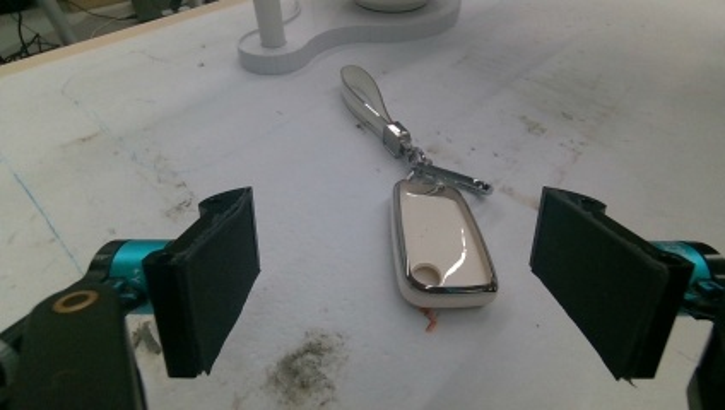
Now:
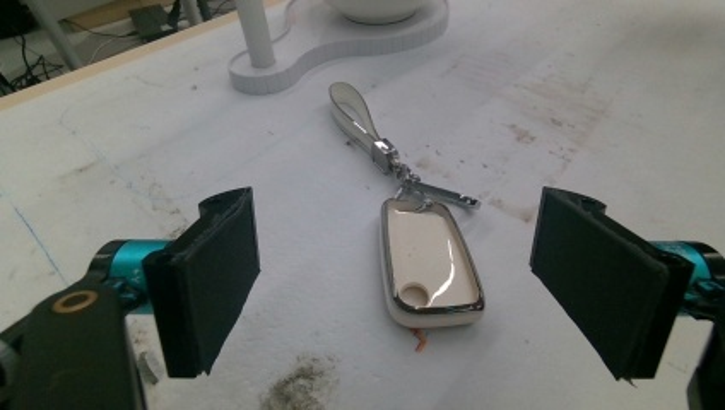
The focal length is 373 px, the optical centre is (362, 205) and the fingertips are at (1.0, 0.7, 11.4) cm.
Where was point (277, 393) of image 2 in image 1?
[285, 368]
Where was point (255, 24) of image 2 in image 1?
[266, 4]
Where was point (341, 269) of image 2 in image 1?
[351, 248]
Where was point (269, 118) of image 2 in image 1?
[278, 98]
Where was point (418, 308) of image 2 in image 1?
[429, 287]
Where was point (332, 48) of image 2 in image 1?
[343, 33]
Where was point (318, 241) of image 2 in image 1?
[328, 220]
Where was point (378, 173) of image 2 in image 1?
[388, 156]
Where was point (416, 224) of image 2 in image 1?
[428, 207]
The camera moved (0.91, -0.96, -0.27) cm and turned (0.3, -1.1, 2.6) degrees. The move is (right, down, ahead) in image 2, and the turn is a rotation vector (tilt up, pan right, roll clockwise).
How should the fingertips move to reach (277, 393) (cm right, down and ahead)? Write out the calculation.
In image 1: (285, 368)
Lens distortion: small
With the camera's turn undone = (285, 368) rotated by (-0.3, 1.1, -2.6) degrees = (300, 373)
Shift in x = 300 - 277 = 23 px
Pixels from centre = 300 - 362 = -62 px
Depth = (focal length * move right - pixels from centre * move ahead) / shift = (373 * 0.91 - (-62) * (-0.27)) / 23 = (339.43 - 16.74) / 23 = 322.69 / 23 = 14.0 cm
Right of the camera = (x - centre x) * depth / focal length = (277 - 362) * 14.0 / 373 = -3.2 cm
Down from the camera = (y - centre y) * depth / focal length = (393 - 205) * 14.0 / 373 = 7.1 cm
Offset = (right, down, depth) - fingertips = (-3.2, 7.1, 14.0) - (1.0, 0.7, 11.4) = (-4.2, 6.4, 2.6) cm
Would the fingertips close on that exact spot? no
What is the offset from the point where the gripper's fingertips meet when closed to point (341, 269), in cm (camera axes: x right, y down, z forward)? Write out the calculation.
In image 1: (351, 248)
Lens distortion: small
With the camera's turn undone = (351, 248) rotated by (-0.3, 1.1, -2.6) degrees = (360, 250)
Shift in x = 360 - 341 = 19 px
Pixels from centre = 360 - 362 = -2 px
Depth = (focal length * move right - pixels from centre * move ahead) / shift = (373 * 0.91 - (-2) * (-0.27)) / 19 = (339.43 - 0.54) / 19 = 338.89 / 19 = 17.8 cm
Right of the camera = (x - centre x) * depth / focal length = (341 - 362) * 17.8 / 373 = -1.0 cm
Down from the camera = (y - centre y) * depth / focal length = (269 - 205) * 17.8 / 373 = 3.1 cm
Offset = (right, down, depth) - fingertips = (-1.0, 3.1, 17.8) - (1.0, 0.7, 11.4) = (-2.0, 2.4, 6.4) cm
Would the fingertips close on that exact spot? no
